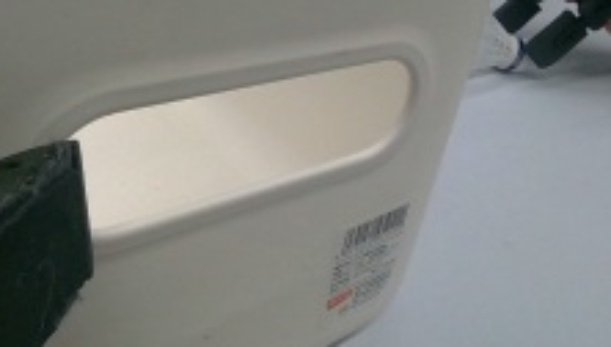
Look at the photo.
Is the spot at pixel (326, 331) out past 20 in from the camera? no
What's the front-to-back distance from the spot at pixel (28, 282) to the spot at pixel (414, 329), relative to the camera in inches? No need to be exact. 6 in
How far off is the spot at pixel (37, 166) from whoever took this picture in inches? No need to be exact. 3 in
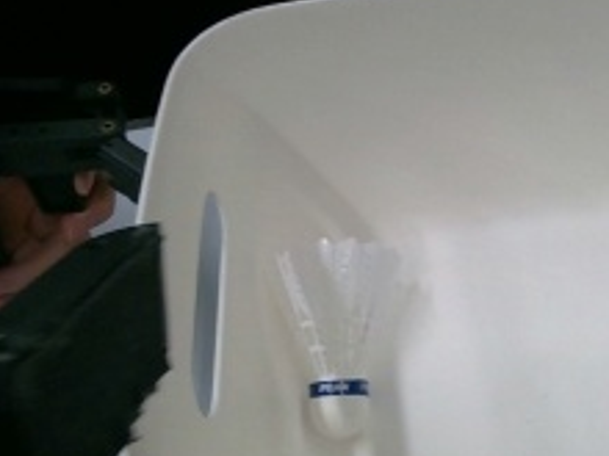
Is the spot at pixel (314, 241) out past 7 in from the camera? yes
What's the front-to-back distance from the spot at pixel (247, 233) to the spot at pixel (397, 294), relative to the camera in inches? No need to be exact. 2 in
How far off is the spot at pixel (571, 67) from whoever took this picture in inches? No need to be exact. 10 in
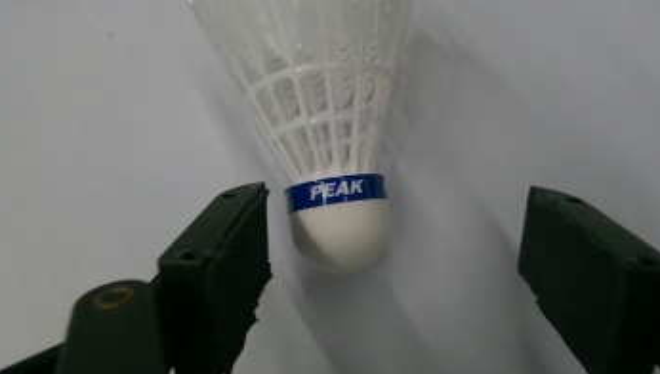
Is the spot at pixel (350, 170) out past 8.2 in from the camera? no
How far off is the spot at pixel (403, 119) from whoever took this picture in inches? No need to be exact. 5 in
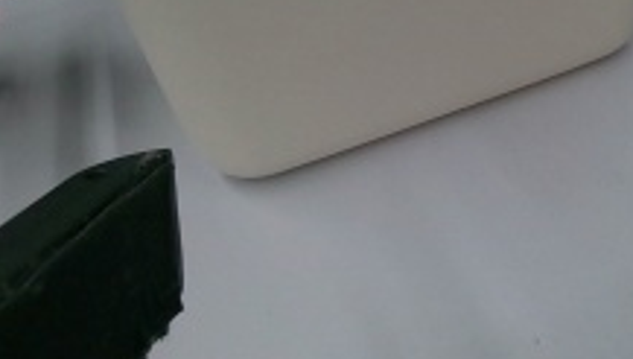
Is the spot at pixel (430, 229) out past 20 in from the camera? no
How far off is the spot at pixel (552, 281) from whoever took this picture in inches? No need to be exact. 9 in
